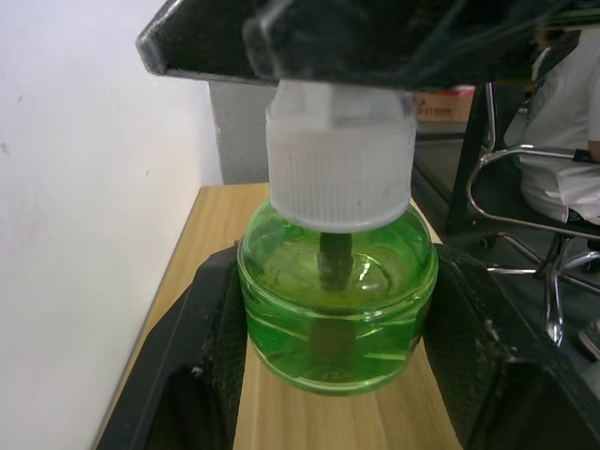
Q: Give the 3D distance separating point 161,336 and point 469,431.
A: 5.6 cm
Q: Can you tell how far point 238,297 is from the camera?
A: 7.5 cm
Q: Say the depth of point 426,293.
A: 7.0 cm
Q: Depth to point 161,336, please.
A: 6.2 cm
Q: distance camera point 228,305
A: 6.8 cm
